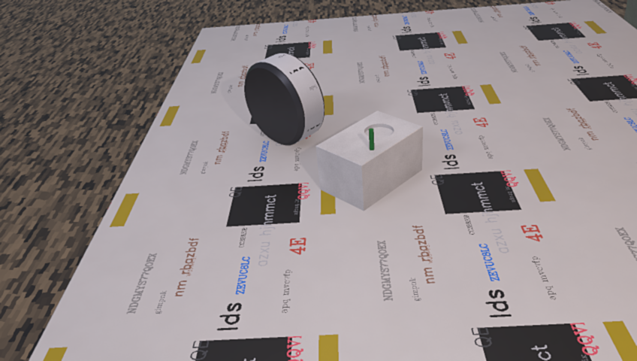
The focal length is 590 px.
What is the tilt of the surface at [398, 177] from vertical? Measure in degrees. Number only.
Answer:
0
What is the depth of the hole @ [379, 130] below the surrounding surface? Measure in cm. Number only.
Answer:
0.3
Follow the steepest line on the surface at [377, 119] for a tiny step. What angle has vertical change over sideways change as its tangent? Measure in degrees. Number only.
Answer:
0
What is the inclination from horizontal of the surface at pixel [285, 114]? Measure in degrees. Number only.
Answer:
90
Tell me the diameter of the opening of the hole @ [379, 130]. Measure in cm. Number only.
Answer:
2.5
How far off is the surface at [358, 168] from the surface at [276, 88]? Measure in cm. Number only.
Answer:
13.0
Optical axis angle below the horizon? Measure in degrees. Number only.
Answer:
33
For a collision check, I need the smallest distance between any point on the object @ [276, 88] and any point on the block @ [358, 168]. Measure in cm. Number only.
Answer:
4.8
